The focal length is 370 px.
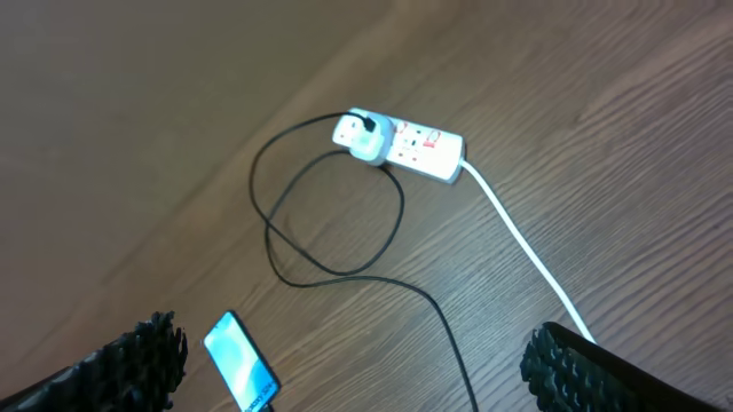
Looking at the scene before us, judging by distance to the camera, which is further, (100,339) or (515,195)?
(100,339)

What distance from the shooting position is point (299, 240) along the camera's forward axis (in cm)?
59.7

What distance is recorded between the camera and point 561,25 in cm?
50.5

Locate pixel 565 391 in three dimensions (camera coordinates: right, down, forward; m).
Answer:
(0.045, 0.042, 0.083)

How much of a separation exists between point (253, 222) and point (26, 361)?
67.9 cm

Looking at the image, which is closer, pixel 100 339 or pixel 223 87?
pixel 223 87

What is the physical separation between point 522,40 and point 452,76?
105mm

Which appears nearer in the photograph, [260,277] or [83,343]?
[260,277]

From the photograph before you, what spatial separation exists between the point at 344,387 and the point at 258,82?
1.645ft

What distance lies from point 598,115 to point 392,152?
0.26m

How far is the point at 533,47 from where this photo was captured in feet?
1.69

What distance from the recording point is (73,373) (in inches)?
2.53

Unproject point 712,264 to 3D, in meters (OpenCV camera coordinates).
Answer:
(0.354, 0.061, 0.372)

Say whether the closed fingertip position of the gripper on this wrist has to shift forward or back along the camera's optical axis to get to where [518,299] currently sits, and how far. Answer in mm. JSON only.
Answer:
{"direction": "forward", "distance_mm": 344}

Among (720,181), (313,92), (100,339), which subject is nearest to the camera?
(720,181)

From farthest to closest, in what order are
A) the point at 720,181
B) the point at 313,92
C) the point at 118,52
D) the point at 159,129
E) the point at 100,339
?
the point at 100,339 → the point at 313,92 → the point at 159,129 → the point at 118,52 → the point at 720,181

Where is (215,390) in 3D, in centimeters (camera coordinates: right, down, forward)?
(-23.5, 29.8, 58.9)

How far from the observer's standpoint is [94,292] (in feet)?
2.60

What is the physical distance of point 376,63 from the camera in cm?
62.8

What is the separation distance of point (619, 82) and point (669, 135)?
0.285 ft

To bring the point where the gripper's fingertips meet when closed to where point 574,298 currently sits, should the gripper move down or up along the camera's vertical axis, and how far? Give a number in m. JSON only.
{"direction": "down", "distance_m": 0.071}

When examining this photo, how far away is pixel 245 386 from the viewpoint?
558mm

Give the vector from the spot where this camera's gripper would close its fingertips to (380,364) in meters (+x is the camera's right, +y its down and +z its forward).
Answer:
(0.024, 0.176, 0.393)

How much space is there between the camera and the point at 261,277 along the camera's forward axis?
610 millimetres

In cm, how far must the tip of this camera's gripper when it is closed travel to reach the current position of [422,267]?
41.5

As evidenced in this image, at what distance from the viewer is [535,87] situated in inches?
19.60

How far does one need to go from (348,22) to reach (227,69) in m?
0.22
